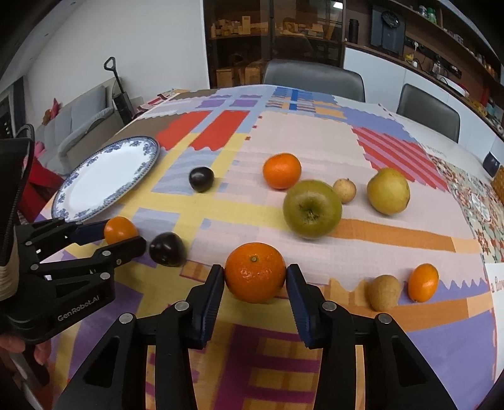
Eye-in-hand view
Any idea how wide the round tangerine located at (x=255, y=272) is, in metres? 0.035 metres
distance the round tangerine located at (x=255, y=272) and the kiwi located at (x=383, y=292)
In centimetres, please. 9.6 centimetres
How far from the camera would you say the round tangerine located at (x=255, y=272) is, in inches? 4.1 inches
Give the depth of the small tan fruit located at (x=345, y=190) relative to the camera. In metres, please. 0.178 metres
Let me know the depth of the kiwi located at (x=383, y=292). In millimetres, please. 110 millimetres
